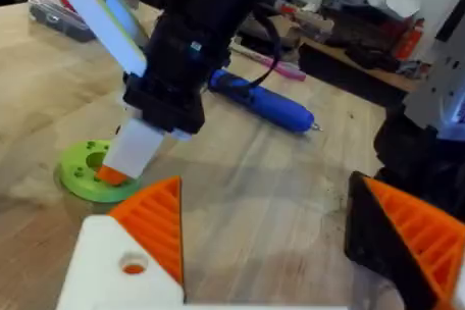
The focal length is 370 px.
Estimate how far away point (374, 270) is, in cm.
41.7
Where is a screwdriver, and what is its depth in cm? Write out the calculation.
Position in the image: (270, 105)
Endpoints: (260, 115), (272, 91)
Span in the image = √((272 − 260)² + (115 − 91)²) = 27 px
Real span ≈ 4.4 cm
Depth = focal length × real span / span in the image = 370 × 4.4 / 27 = 60.3 cm
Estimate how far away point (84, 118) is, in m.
0.489
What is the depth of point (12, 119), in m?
0.447
